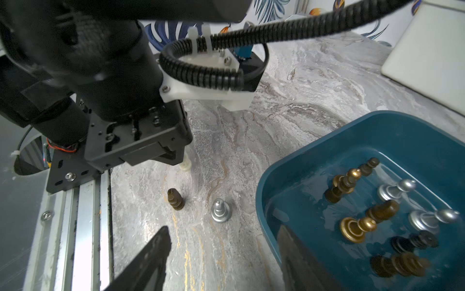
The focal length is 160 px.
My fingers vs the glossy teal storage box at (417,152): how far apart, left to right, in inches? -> Probably 9.9 in to the right.
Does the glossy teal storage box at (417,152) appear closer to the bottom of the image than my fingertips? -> No.
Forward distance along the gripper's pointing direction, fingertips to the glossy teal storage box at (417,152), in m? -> The glossy teal storage box at (417,152): 0.126 m.
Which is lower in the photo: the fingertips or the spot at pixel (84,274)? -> The spot at pixel (84,274) is lower in the photo.
